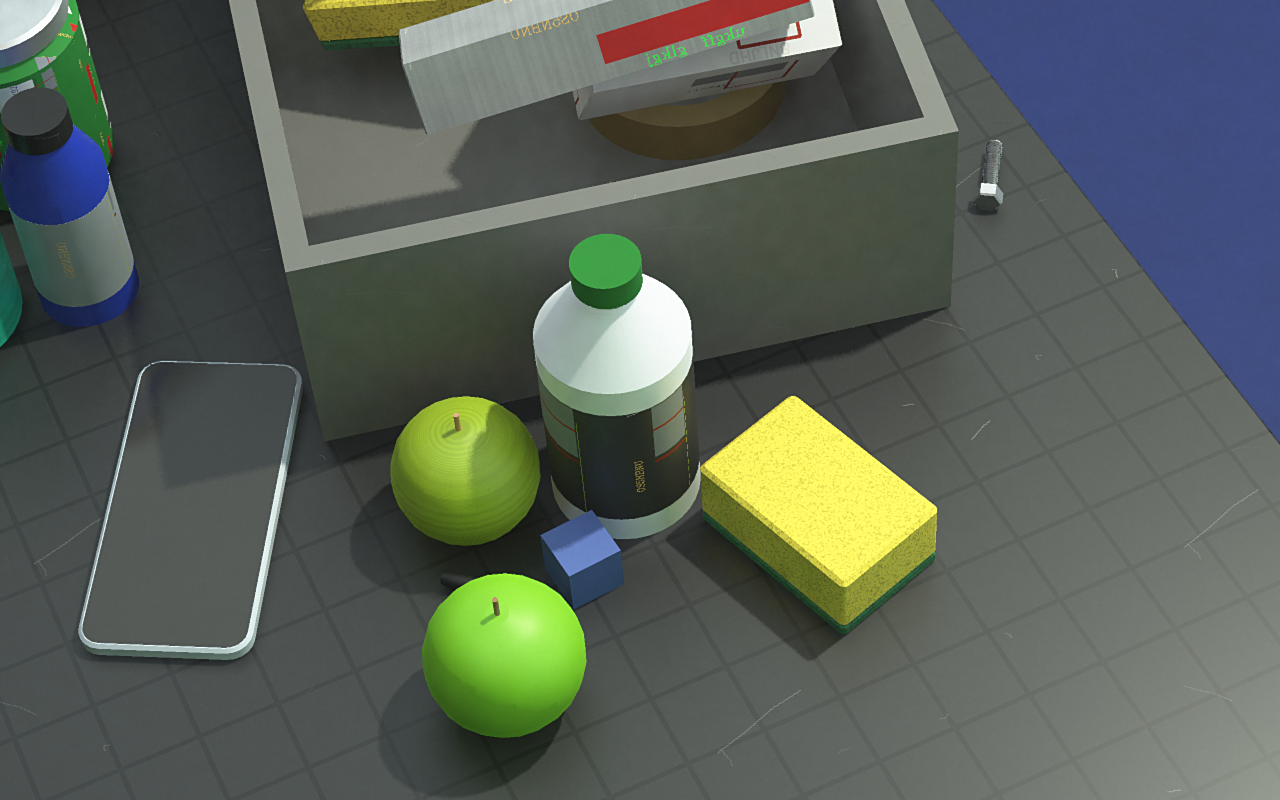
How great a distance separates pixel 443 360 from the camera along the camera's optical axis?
132.7cm

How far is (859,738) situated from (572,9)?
0.35 metres

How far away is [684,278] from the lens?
4.335 ft

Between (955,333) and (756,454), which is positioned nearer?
(756,454)

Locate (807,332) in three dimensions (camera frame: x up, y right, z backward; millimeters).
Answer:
(32, 78, -1372)

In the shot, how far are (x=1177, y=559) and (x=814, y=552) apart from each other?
0.17 meters

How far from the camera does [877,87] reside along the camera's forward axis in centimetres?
138.0

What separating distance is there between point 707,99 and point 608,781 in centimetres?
39.3

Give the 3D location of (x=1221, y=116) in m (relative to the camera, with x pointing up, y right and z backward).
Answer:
(0.241, 0.494, -2.491)

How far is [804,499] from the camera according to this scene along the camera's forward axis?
4.162 ft

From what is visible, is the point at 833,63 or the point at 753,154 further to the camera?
the point at 833,63

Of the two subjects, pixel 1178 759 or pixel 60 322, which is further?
pixel 60 322

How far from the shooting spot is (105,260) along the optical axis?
1.38 meters

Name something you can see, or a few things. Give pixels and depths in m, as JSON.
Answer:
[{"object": "sponge", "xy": [818, 513], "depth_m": 1.264}, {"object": "bolt", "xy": [989, 183], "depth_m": 1.414}]

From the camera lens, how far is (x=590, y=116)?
142.4cm

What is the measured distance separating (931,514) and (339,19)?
40.2cm

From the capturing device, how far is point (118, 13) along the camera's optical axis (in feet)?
5.03

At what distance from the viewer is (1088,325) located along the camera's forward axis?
1.37 meters
